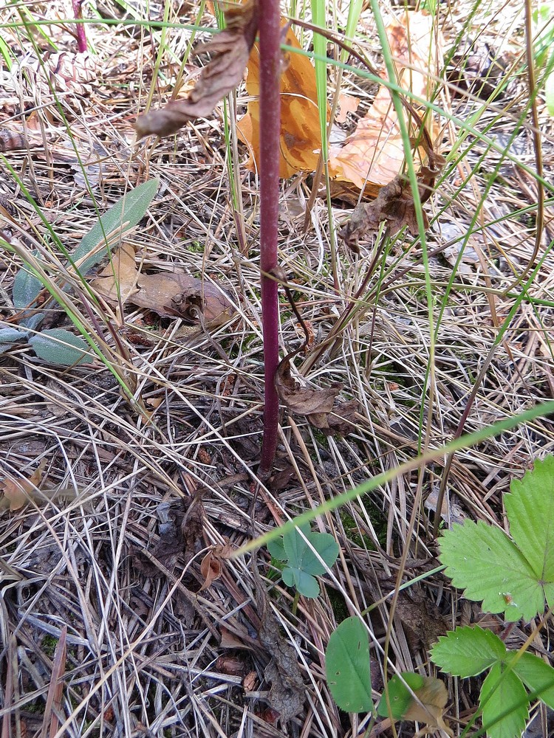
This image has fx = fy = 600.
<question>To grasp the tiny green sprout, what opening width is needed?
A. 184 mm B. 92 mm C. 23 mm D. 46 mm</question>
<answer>C</answer>
